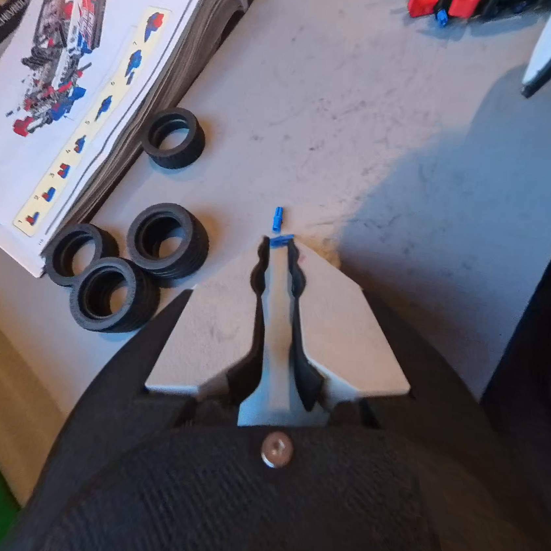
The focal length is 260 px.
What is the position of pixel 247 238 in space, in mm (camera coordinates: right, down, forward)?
(-18, -24, 167)

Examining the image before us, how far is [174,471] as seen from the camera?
4.9 cm

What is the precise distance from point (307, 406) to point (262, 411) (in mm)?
25

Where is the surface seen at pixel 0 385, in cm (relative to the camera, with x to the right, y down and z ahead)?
(-17.4, 6.9, 17.3)

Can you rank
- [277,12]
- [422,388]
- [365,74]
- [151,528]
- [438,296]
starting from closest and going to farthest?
[151,528]
[422,388]
[438,296]
[365,74]
[277,12]

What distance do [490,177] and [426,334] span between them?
0.10m

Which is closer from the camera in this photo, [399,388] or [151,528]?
[151,528]

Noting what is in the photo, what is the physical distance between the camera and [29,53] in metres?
0.23

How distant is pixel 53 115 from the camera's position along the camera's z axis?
0.668ft

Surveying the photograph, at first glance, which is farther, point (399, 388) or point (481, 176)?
point (481, 176)

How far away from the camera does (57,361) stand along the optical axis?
170 mm

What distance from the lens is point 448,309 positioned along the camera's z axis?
0.14 meters

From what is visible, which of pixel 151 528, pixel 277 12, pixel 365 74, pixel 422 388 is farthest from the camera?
pixel 277 12

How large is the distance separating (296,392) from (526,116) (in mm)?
210

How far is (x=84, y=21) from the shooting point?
0.21 m

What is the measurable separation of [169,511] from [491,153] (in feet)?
0.69

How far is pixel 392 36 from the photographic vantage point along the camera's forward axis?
0.602ft

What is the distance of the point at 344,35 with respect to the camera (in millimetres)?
191

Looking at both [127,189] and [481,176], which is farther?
[127,189]

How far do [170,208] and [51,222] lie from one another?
0.09 metres

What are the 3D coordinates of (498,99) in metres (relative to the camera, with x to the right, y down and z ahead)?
(0.139, -0.110, 0.158)

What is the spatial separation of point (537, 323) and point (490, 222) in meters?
0.06

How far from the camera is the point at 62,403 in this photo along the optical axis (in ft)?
0.54
